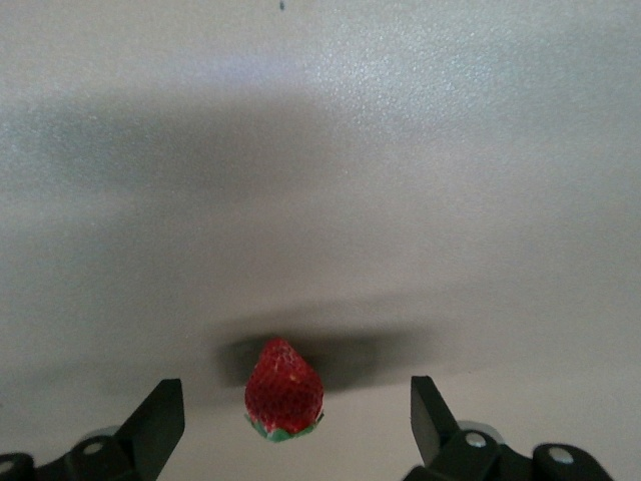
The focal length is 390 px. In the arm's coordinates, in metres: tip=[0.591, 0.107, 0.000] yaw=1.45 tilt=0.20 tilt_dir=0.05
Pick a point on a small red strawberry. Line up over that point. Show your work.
Small red strawberry: at (283, 391)
Going straight down, the gripper lands at: (297, 383)
Gap right in the image ≈ -0.005 m
Gap up in the image ≈ 0.009 m (measured in the arm's xy plane; from this camera angle, the point appears below the landing spot)
Image right, in the arm's axes = (cos(yaw), sin(yaw)) = (cos(1.45), sin(1.45)) = (0.121, 0.993)
Image up, in the arm's axes = (-sin(yaw), cos(yaw)) = (-0.993, 0.121)
Move = gap right × image right + gap up × image up = -0.005 × (0.121, 0.993) + 0.009 × (-0.993, 0.121) = (-0.010, -0.004) m
New position = tip + move = (0.591, 0.107) + (-0.010, -0.004) = (0.581, 0.103) m
Length of the move = √((-0.010)² + (-0.004)²) = 0.011 m
Lined up already (within 0.02 m)? 0.011 < 0.02, so yes
